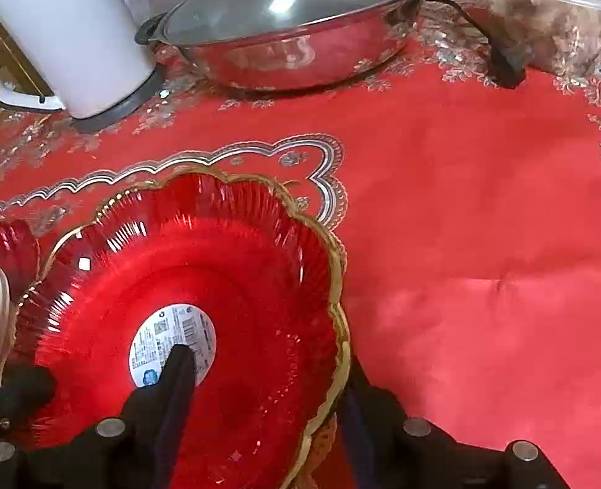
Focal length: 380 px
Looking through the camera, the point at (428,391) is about 16.0 cm away.
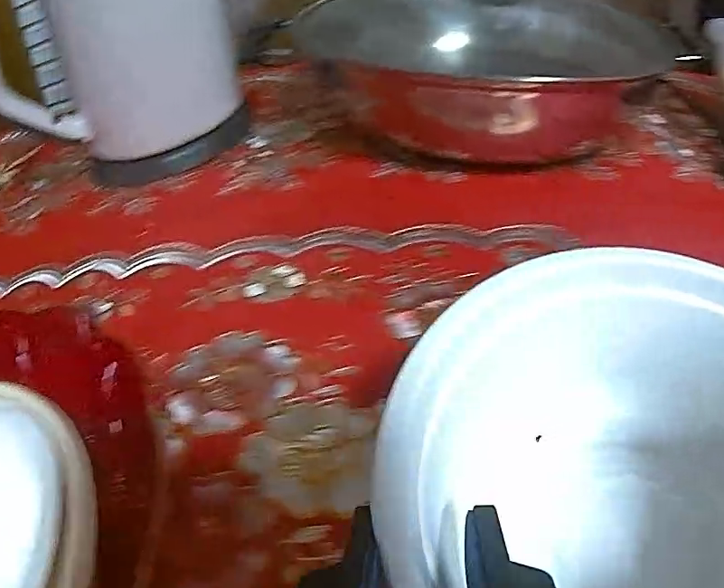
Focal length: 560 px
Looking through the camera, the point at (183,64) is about 35.3 cm away.
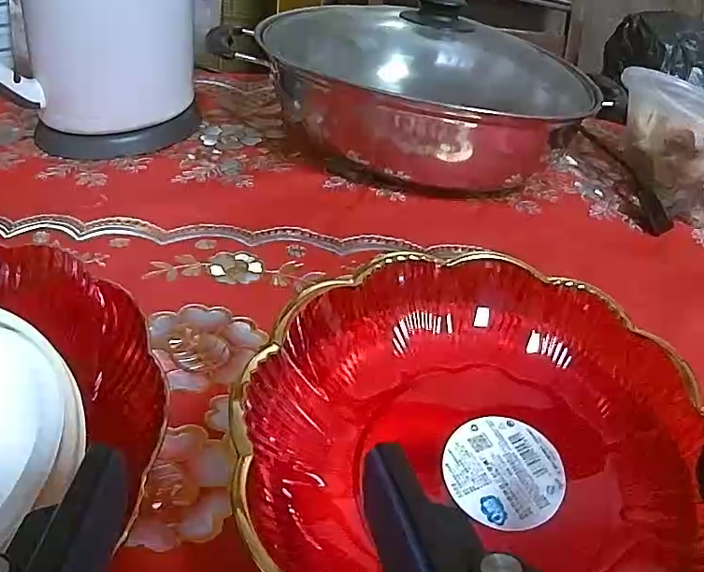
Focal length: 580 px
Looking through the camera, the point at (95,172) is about 37.3 cm away.
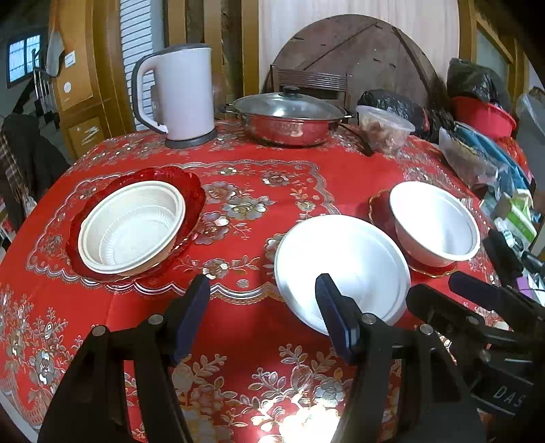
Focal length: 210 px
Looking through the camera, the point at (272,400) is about 12.6 cm away.
